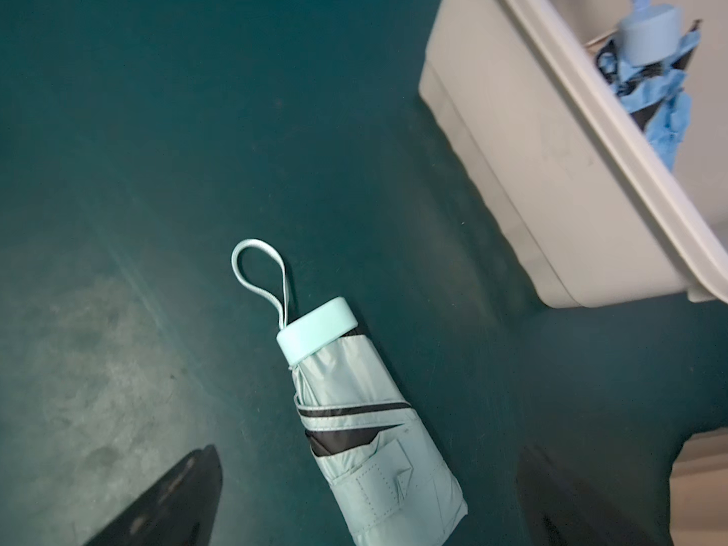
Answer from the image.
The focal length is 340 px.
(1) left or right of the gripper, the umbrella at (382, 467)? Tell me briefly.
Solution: Pretty sure it's right.
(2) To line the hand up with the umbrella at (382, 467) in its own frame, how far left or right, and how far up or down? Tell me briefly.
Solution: Move 0.011 meters right and 0.108 meters down.
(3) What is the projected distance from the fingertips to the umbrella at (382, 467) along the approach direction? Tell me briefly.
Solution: Something like 0.082 meters.
